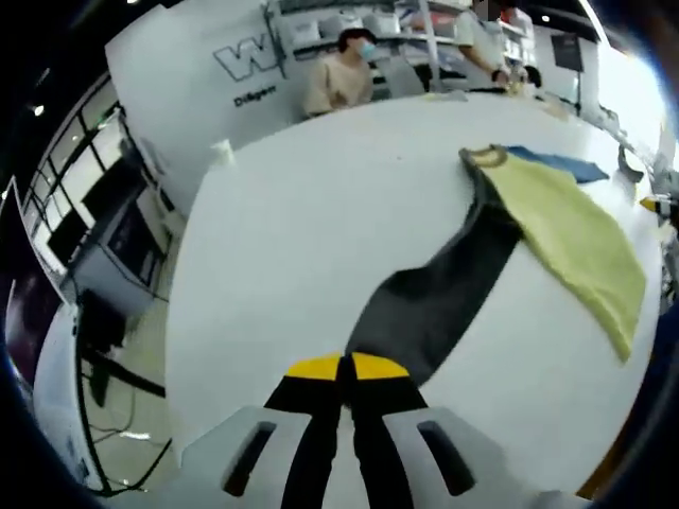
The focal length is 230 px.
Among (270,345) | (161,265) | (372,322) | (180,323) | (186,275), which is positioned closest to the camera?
(372,322)

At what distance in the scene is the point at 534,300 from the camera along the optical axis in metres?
0.174

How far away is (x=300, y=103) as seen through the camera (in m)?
1.170

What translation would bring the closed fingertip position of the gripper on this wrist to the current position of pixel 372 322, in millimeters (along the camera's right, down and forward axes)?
(26, 6, 61)

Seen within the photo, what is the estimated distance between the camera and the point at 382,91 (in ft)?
4.514

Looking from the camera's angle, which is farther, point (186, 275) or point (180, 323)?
point (186, 275)

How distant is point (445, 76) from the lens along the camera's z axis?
1814mm

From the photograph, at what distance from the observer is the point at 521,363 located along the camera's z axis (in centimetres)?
14.2

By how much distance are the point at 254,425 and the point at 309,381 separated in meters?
0.035

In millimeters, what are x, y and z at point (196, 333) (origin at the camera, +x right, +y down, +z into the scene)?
(-194, 102, 238)

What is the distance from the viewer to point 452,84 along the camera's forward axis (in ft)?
6.031

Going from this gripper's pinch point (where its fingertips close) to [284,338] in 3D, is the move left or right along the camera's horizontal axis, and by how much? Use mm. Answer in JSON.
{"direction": "left", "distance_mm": 59}

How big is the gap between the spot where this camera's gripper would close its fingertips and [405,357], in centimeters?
7.0

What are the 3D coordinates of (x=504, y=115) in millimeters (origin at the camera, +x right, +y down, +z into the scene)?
(639, -565, 602)

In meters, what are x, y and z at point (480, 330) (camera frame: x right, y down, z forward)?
(0.127, 0.070, 0.177)

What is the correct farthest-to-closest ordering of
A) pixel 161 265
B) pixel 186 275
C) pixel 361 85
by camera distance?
1. pixel 161 265
2. pixel 361 85
3. pixel 186 275

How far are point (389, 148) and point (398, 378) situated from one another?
1.575 feet

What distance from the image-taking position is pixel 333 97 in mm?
1115

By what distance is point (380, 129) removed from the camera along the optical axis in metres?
0.564

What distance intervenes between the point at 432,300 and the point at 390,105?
3.006 ft

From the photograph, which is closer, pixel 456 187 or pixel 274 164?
pixel 456 187

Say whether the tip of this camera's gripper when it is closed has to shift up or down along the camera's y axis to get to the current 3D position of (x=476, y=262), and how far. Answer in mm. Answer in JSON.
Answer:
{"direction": "up", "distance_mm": 44}

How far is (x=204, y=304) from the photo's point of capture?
26.7 cm

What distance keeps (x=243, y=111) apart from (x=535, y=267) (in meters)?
2.620

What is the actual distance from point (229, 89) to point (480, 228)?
8.414 ft

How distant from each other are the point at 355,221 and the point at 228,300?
20.4cm
